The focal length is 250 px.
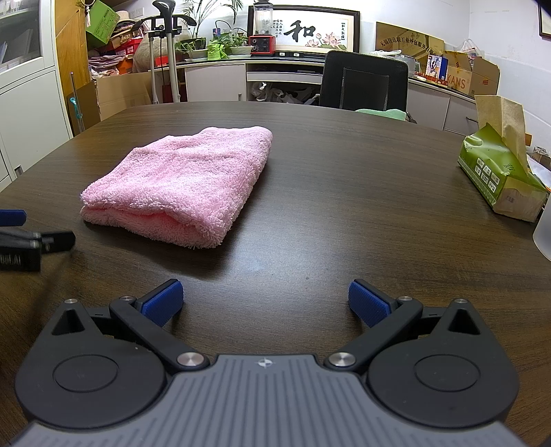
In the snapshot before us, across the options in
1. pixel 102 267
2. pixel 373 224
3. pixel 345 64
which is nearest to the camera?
pixel 102 267

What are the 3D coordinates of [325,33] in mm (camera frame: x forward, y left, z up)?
(1548, -438, 1487)

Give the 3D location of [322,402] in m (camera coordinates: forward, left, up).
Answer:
(0.044, -0.011, -0.038)

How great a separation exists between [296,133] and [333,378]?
14.89 inches

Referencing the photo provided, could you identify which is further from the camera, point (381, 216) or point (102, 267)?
point (381, 216)

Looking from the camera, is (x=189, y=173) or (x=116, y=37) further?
(x=116, y=37)

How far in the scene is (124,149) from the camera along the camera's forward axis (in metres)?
0.36

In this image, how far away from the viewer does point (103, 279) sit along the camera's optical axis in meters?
0.16

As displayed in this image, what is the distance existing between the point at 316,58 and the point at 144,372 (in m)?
1.91

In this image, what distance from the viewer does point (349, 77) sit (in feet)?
3.69

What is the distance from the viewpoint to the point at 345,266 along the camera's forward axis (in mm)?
175

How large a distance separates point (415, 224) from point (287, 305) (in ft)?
0.48

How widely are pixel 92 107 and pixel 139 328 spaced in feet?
5.65

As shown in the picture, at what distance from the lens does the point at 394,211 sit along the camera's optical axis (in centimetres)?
22.5

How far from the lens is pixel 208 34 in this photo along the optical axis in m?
1.59

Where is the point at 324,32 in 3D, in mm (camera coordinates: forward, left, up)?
(1542, -430, 1496)

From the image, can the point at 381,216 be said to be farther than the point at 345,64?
No

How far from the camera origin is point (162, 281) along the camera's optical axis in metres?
0.16

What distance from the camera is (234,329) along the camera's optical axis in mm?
138

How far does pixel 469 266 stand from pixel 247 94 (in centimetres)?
160.1

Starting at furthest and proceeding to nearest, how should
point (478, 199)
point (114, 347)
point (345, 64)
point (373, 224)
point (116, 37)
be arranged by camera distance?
point (116, 37) > point (345, 64) > point (478, 199) > point (373, 224) > point (114, 347)

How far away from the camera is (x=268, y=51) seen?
152.2 centimetres

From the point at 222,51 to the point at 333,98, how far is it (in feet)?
2.69
